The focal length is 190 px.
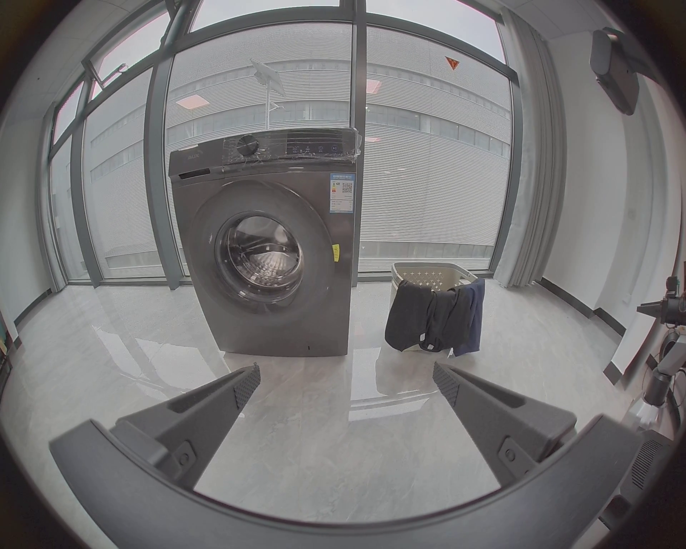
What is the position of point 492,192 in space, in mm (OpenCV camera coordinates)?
(1338, -732, 1299)

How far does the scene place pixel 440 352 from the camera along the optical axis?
0.79 meters

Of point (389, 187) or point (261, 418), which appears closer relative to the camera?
point (261, 418)

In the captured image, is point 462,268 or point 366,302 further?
point 366,302

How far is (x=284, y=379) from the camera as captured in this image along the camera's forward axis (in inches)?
25.97

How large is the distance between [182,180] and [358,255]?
1039 mm

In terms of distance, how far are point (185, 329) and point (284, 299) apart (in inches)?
30.16

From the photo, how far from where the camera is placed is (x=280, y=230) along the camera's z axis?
53.4 cm

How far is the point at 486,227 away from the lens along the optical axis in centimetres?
143.8

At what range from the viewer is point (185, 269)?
4.304 feet

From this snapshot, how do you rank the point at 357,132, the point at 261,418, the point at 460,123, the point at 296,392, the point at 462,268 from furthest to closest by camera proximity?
the point at 460,123 > the point at 462,268 > the point at 296,392 > the point at 261,418 > the point at 357,132

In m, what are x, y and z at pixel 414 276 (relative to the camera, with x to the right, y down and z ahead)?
(0.363, 0.011, 0.896)

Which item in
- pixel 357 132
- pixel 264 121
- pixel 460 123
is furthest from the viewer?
pixel 460 123

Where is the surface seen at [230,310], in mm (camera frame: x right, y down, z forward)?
(-422, 136, 630)

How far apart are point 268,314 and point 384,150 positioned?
4.074 ft

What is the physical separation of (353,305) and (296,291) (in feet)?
1.97

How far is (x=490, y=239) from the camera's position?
1.49 meters

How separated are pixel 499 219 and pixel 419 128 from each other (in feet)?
3.77

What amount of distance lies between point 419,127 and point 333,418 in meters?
1.72

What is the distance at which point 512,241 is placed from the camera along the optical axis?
123.5 cm

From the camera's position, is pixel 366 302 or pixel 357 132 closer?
pixel 357 132

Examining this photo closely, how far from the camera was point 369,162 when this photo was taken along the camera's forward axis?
1146mm

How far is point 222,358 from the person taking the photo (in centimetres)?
71.3
